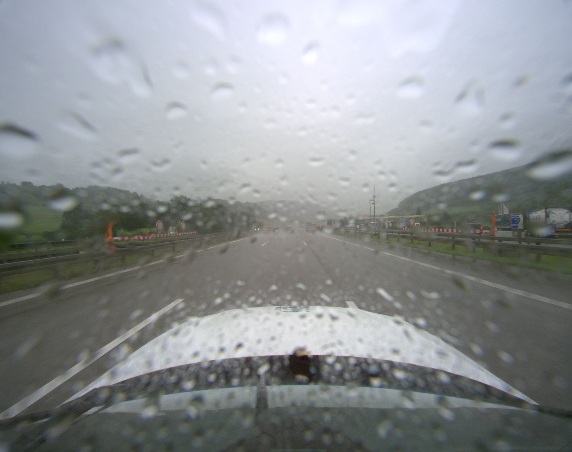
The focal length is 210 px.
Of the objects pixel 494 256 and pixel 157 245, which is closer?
pixel 494 256

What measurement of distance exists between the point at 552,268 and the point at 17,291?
15.4 m

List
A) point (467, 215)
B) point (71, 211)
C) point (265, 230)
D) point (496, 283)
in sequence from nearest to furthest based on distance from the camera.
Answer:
point (496, 283), point (467, 215), point (265, 230), point (71, 211)

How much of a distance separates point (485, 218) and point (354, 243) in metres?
8.12

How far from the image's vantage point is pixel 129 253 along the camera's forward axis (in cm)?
1161

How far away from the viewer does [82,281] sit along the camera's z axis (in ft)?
20.5

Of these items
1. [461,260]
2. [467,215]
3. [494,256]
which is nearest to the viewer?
[494,256]

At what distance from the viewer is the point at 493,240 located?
34.7 ft

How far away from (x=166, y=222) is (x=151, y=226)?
154 centimetres

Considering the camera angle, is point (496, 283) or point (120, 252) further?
point (120, 252)

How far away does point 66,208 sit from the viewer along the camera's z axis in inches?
2463

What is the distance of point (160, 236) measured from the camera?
559 inches

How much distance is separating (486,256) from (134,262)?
616 inches

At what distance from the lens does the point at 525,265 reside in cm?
747

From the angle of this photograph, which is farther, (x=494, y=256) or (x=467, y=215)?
(x=467, y=215)

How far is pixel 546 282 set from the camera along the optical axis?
551 centimetres

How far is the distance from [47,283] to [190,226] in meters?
12.2

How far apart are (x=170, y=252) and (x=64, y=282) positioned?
6323 mm

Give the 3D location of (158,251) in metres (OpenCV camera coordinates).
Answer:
(-8.27, 1.66, 13.47)

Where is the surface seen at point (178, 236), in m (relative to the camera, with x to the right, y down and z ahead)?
(-8.62, 0.93, 16.50)

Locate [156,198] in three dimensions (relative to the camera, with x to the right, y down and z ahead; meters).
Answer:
(-8.88, -1.75, 14.18)

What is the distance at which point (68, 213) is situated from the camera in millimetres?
62036

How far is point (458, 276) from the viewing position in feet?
19.9
